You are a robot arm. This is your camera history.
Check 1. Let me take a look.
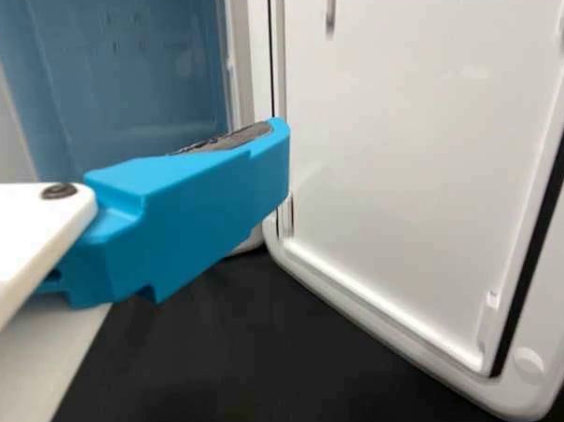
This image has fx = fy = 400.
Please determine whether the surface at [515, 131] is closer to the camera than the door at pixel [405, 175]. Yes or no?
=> yes
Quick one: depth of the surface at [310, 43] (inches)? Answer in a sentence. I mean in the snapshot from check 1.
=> In camera coordinates, the surface at [310, 43] has a depth of 11.2 inches.
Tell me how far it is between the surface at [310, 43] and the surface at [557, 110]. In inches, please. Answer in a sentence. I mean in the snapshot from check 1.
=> The Euclidean distance from the surface at [310, 43] to the surface at [557, 110] measures 6.4 inches.
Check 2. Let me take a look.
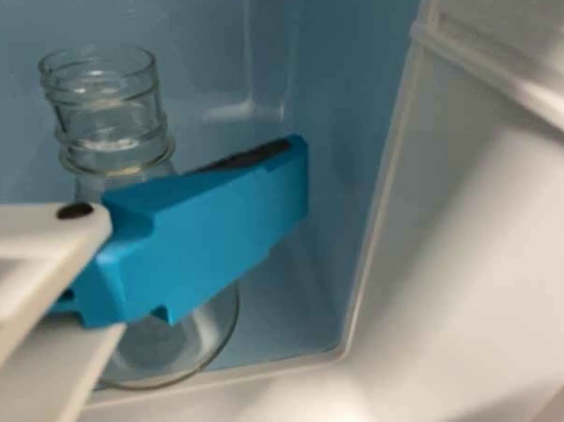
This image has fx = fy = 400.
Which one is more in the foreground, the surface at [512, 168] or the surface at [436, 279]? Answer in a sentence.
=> In the comparison between the surface at [512, 168] and the surface at [436, 279], the closer to the camera is the surface at [512, 168].
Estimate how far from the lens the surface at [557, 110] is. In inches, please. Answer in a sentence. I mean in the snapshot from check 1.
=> The camera is separated from the surface at [557, 110] by 7.1 inches.
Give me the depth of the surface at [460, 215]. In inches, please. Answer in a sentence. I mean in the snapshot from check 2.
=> In camera coordinates, the surface at [460, 215] has a depth of 4.2 inches.
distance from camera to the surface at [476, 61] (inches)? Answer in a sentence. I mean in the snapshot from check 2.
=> From the lens, the surface at [476, 61] is about 3.6 inches away.
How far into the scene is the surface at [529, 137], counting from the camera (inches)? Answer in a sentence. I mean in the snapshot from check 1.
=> The camera sees the surface at [529, 137] at a depth of 7.6 inches.
